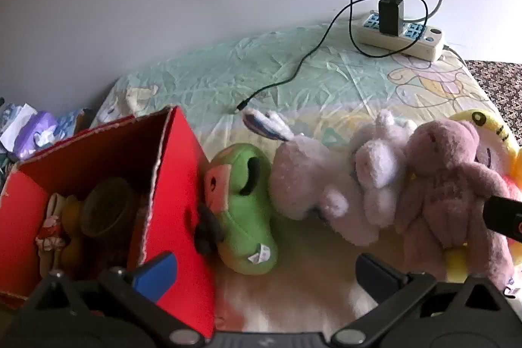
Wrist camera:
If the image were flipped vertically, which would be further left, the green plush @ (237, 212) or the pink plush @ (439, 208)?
the green plush
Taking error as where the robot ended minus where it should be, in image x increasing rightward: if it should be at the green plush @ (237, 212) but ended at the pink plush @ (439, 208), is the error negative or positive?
positive
